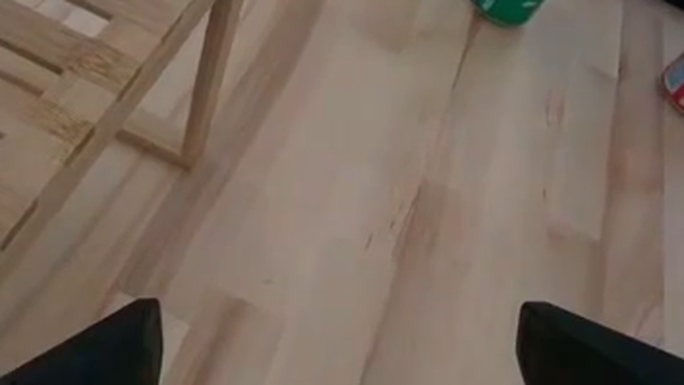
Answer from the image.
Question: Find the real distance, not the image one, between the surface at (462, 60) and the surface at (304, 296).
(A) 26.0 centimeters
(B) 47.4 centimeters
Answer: A

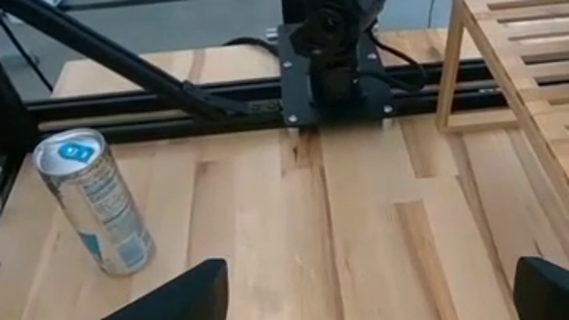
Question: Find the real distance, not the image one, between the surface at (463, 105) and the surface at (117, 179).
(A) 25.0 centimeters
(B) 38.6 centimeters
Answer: B

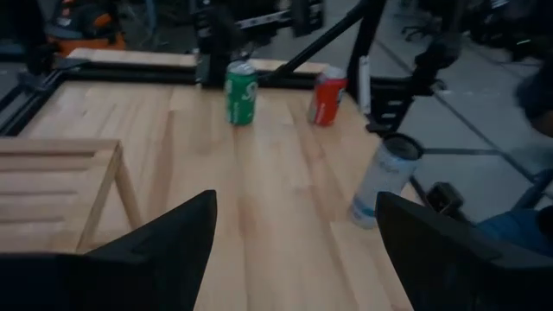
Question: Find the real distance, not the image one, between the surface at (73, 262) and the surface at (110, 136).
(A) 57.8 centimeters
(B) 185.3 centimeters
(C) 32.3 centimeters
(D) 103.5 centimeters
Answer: A

